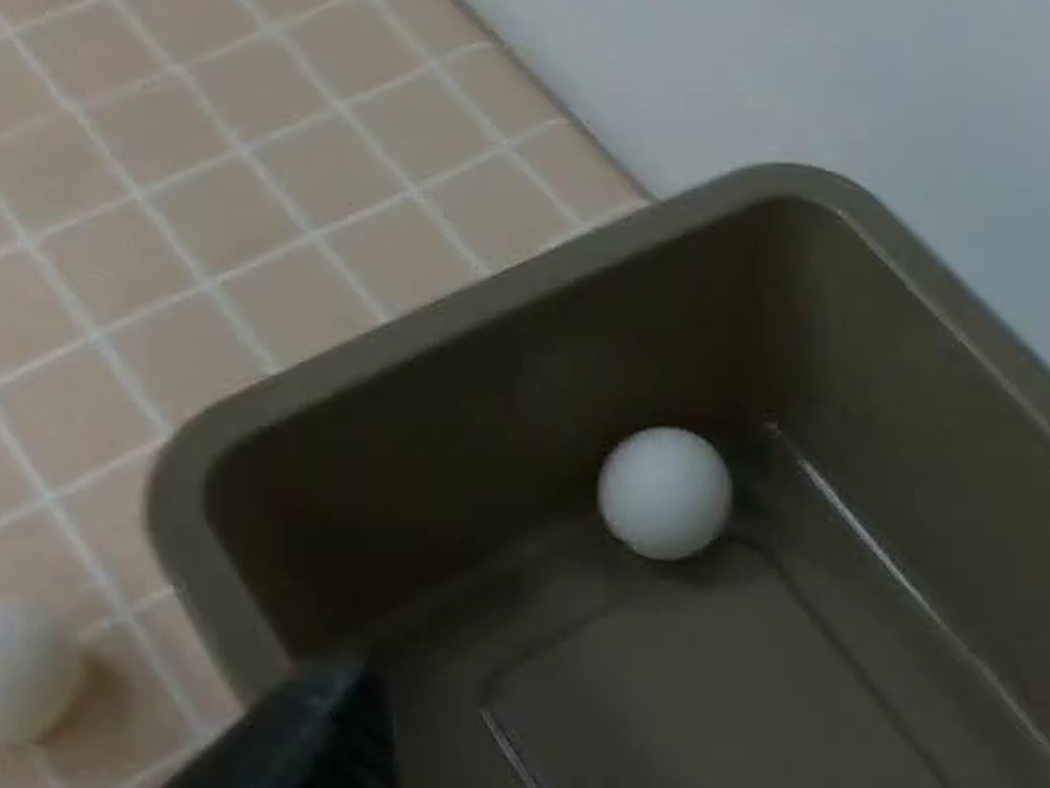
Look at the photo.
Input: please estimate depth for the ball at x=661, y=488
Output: 53.3 centimetres
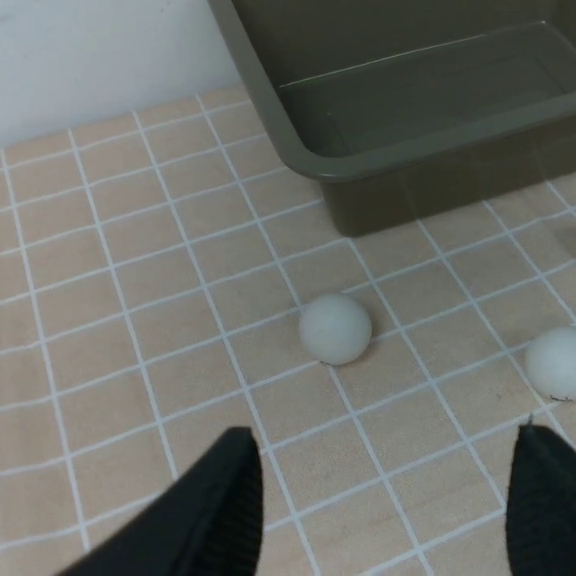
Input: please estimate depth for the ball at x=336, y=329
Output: 38.1 centimetres
